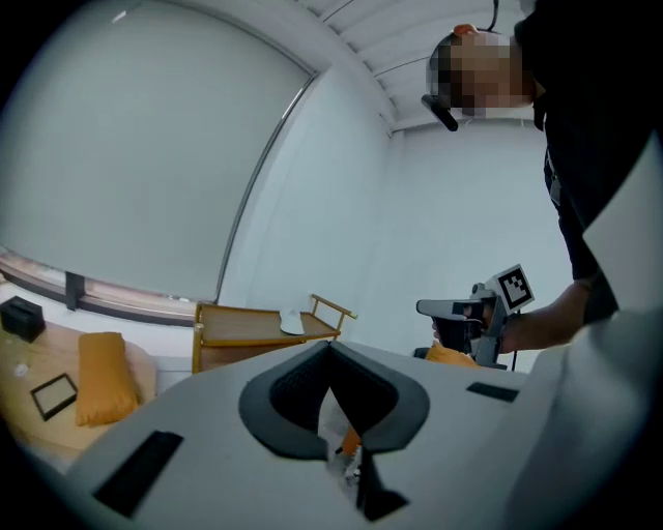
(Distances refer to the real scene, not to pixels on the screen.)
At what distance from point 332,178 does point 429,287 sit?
1.04m

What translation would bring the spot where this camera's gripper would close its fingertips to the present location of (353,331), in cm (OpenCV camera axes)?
(20.9, 55.4, 124.1)

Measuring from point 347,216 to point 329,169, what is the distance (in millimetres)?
365

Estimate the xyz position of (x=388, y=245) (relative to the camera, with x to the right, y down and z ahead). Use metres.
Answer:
(0.515, -0.169, 1.309)

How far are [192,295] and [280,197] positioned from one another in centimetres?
71.5

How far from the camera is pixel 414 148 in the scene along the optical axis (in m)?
1.28

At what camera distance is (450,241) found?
997mm

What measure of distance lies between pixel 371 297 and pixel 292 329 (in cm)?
83.3

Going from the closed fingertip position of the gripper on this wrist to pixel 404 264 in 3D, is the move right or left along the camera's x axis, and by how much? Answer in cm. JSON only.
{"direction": "right", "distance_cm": 59.7}

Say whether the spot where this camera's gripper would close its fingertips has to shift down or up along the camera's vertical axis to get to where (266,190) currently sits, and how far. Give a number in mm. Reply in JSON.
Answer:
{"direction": "up", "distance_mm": 426}

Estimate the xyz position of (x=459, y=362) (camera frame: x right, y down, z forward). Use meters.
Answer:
(0.724, 0.547, 0.640)

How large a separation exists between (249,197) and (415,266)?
1.25 m

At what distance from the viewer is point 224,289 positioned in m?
0.75

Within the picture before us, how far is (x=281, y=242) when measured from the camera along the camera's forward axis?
2.717 feet

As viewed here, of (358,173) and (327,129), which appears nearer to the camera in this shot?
(327,129)

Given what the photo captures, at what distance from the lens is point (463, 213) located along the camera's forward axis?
95.1 cm

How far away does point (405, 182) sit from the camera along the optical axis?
130.5cm

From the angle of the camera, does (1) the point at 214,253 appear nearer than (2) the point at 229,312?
No

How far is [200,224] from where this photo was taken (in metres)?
0.65

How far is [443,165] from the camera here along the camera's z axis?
3.553 feet

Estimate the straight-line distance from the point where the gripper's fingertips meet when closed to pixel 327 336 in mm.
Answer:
712

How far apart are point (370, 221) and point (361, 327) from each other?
0.96 meters

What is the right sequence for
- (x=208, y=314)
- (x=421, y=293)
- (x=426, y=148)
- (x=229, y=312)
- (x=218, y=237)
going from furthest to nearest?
(x=426, y=148), (x=421, y=293), (x=218, y=237), (x=229, y=312), (x=208, y=314)

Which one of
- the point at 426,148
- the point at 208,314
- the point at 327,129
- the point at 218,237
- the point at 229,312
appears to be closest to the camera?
the point at 208,314

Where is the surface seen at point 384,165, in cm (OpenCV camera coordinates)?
(56.3, -102.8, 139.5)

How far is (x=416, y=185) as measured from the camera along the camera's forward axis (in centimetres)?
122.9

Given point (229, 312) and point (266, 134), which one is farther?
point (266, 134)
